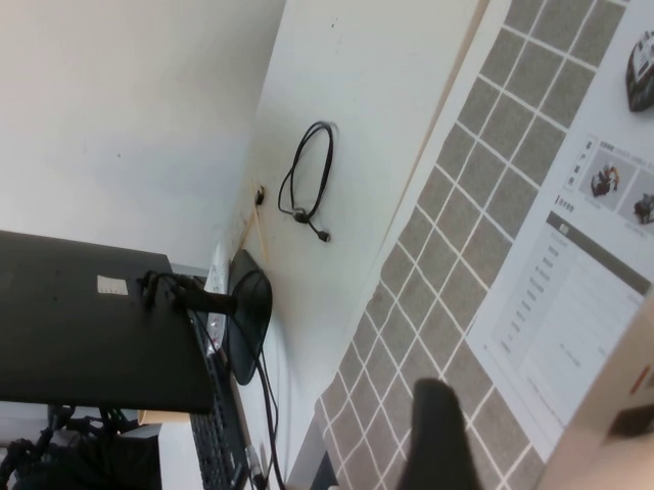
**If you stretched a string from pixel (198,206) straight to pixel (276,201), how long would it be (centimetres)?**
43.3 centimetres

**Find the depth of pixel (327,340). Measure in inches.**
25.9 inches

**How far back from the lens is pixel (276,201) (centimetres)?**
87.9 centimetres

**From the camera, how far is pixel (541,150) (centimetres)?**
41.3 centimetres

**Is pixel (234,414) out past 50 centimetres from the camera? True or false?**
true

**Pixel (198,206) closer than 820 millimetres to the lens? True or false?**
false

